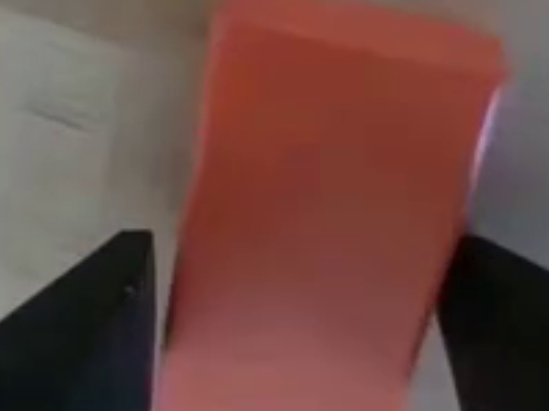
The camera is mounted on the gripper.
[request] please estimate depth for the surface at (360,263)
(Unit: millimeters)
[reply] 96 millimetres
[request] What distance is there between the surface at (64,161) and the surface at (337,213), in millimeters?
[reply] 41 millimetres
[request] If I'm looking through this camera, how far away is the surface at (183,45), in millimeters?
[reply] 106 millimetres
[request] Which one is closer up, the surface at (64,161) or the surface at (337,213)?
[reply] the surface at (337,213)
[request] What's the depth to the surface at (164,45), in millimeters?
[reply] 106 millimetres
[request] Give the 3D distance separating the surface at (224,208) and the surface at (164,45). (Unit: millimeters)
[reply] 23 millimetres
[request] Find the distance between the surface at (224,208) and the camera. (Unit: millimeters)
[reply] 96 millimetres
[request] Along the viewing direction, how far away is the surface at (313,23), in millimeters?
[reply] 90 millimetres
